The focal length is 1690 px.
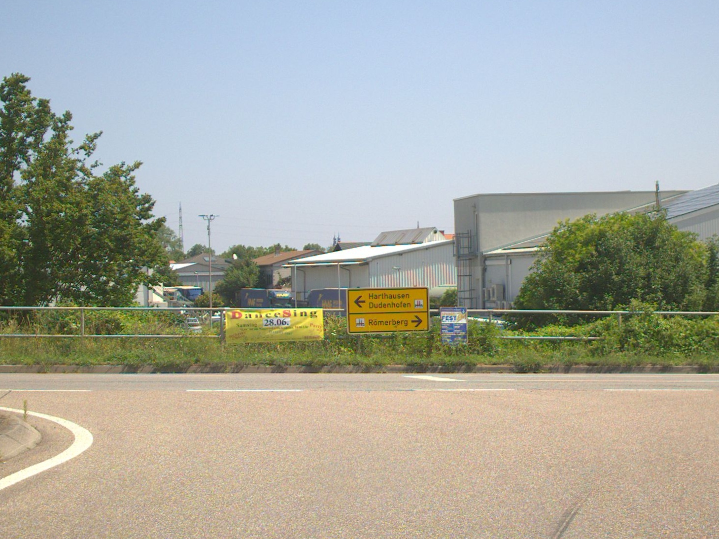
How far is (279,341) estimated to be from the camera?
34.4m

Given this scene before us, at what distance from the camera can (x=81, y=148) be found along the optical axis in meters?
42.0

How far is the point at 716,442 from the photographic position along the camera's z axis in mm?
15119

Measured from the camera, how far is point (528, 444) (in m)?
14.7

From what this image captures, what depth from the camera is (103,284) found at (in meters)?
40.1

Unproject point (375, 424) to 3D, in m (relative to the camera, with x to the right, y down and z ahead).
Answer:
(0.16, 1.57, 17.11)

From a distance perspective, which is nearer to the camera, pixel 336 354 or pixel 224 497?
pixel 224 497

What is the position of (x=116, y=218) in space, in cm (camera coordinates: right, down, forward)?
(-572, -118, 3982)

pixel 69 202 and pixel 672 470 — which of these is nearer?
pixel 672 470

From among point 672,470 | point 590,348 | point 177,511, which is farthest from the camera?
point 590,348

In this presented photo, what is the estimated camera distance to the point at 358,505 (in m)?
10.7

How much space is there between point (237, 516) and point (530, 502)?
1.90 metres

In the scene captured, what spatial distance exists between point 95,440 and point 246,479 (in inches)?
134

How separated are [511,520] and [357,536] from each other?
42.6 inches

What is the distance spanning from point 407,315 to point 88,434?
21862 millimetres

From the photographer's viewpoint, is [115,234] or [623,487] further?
[115,234]

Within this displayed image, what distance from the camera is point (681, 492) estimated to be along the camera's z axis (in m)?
11.3

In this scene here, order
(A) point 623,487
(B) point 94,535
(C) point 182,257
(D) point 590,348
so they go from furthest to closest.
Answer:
(C) point 182,257
(D) point 590,348
(A) point 623,487
(B) point 94,535

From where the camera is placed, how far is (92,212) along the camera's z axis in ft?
124

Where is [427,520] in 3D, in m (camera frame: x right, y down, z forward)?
(0.41, 1.48, 10.04)

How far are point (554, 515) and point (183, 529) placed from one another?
2.21 m

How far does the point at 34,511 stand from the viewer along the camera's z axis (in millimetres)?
10486

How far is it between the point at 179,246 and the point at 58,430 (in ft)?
86.5
